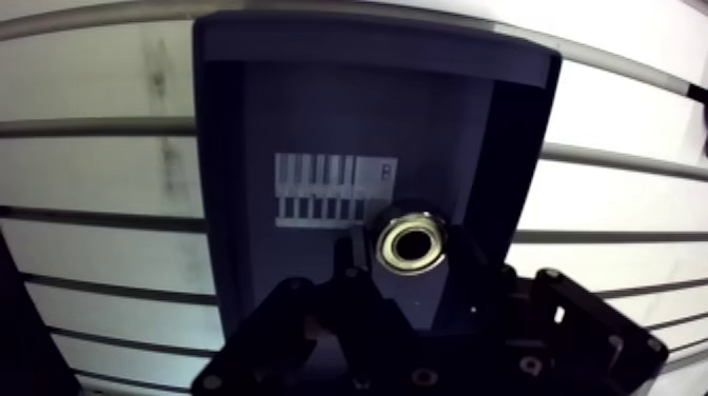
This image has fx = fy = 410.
Turn this picture through a half turn: is the dark tray at pixel [216, 158] then on the right or left of it?
a) right b) left

a

If you faced the camera, which of your ears, right or left, would be farther from the dark tray at pixel [216, 158]?
a) left b) right

a

